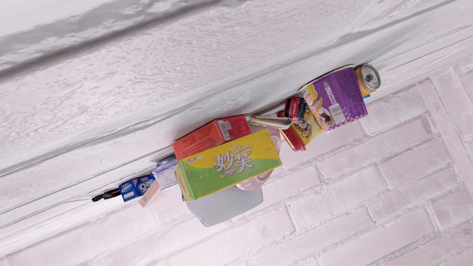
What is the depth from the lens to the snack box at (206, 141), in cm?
64.6
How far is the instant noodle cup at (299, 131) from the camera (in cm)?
88.0
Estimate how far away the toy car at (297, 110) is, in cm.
72.6
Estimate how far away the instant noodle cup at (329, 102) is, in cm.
63.5
